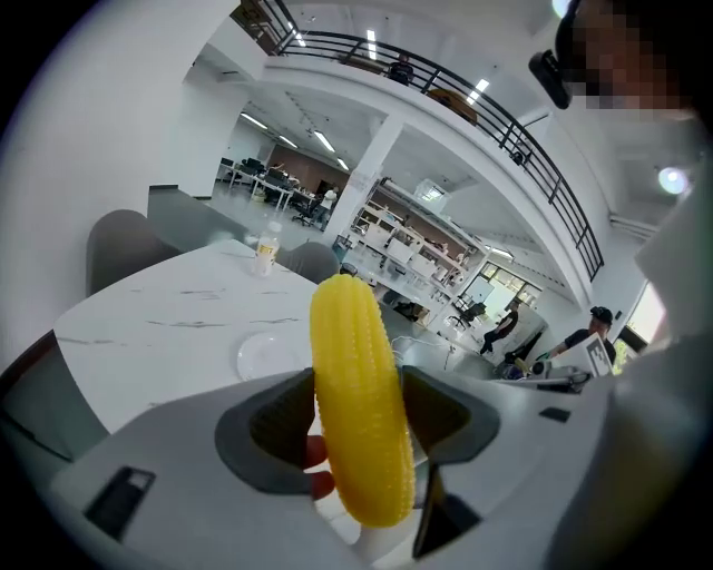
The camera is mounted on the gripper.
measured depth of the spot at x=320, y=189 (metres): 5.22
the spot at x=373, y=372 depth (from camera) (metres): 0.10
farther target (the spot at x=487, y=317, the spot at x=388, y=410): spot at x=487, y=317
